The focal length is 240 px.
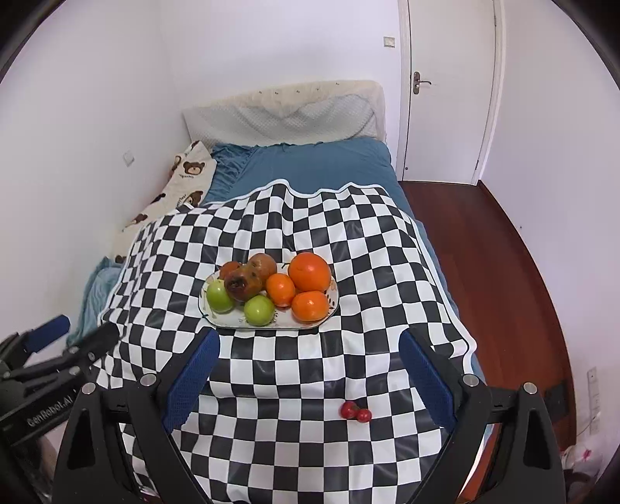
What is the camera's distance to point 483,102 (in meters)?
1.21

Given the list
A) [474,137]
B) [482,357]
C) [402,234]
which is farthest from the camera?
[474,137]

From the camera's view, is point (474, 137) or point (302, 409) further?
point (474, 137)

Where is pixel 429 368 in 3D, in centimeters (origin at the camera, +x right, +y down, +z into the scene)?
(4.7, 4.1, 7.8)

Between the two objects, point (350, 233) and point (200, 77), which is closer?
point (350, 233)

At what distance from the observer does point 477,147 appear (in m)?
1.55

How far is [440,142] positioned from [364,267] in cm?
182.4

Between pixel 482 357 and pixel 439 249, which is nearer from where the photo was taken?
pixel 482 357

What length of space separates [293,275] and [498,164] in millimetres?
2156

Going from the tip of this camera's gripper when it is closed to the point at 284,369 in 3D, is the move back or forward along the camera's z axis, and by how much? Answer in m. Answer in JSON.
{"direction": "forward", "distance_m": 0.221}

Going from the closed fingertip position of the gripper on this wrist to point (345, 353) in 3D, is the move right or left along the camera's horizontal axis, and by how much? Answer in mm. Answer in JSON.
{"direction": "right", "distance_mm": 56}

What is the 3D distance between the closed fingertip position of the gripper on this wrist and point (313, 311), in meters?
0.26

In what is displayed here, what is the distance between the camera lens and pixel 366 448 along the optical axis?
278 millimetres

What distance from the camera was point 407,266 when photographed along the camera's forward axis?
1.413 feet

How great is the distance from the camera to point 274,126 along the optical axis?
1517mm

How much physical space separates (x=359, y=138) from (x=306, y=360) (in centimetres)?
162.8

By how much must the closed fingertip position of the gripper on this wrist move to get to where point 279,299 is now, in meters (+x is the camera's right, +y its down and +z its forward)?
(-0.052, 0.026, 0.279)

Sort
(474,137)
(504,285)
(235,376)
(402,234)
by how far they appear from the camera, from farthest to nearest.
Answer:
1. (474,137)
2. (504,285)
3. (402,234)
4. (235,376)

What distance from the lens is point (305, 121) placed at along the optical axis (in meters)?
1.48

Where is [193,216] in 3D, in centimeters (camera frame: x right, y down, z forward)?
(-28.2, -11.4, 52.8)

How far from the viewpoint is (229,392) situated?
34.4cm

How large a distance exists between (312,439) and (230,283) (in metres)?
0.28

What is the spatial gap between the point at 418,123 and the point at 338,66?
2.484 ft

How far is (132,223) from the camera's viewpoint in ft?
3.39

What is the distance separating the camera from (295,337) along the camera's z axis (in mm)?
382

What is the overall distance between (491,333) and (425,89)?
5.611 ft

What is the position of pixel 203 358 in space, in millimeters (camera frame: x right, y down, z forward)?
(-47, 42, 93)
